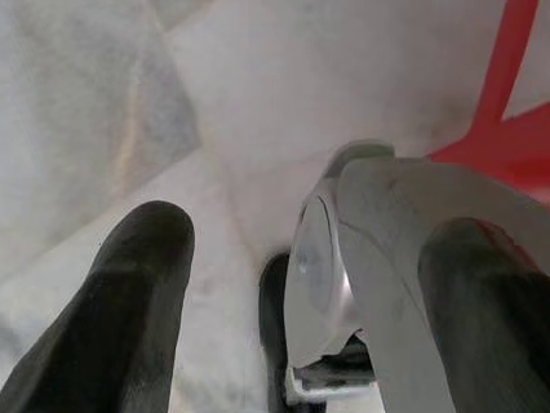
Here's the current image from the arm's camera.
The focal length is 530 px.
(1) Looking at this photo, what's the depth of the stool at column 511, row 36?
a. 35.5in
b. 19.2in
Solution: b. 19.2in
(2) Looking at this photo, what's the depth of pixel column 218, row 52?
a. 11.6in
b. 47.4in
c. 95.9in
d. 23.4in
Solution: d. 23.4in
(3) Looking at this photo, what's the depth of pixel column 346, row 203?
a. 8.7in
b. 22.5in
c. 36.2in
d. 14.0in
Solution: a. 8.7in
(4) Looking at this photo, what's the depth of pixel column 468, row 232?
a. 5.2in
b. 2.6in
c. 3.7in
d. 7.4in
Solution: c. 3.7in
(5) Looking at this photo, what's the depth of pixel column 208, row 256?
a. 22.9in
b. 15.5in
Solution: a. 22.9in
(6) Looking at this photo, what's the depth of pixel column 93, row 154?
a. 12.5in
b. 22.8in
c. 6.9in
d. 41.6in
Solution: b. 22.8in
